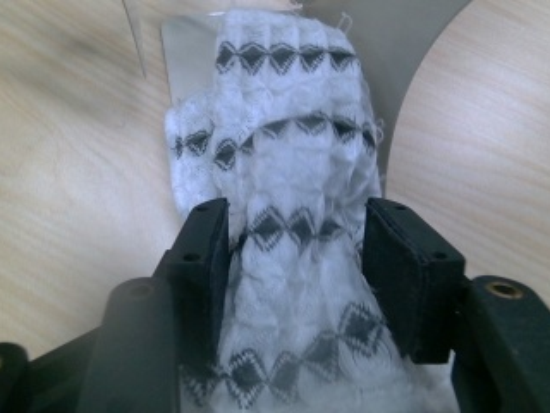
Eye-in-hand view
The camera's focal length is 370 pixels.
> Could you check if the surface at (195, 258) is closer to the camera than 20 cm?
Yes.
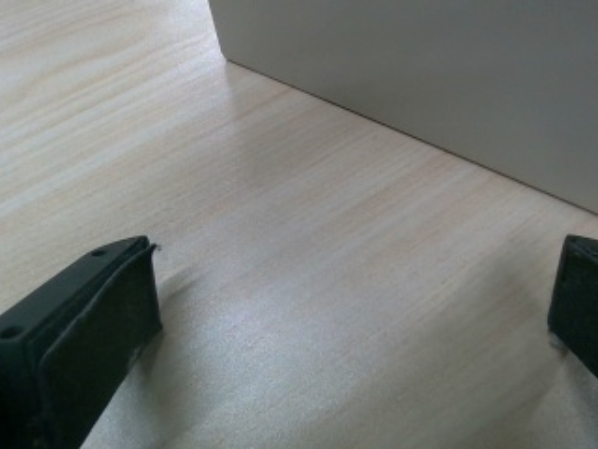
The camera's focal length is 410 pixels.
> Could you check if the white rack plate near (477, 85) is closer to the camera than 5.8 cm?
No.
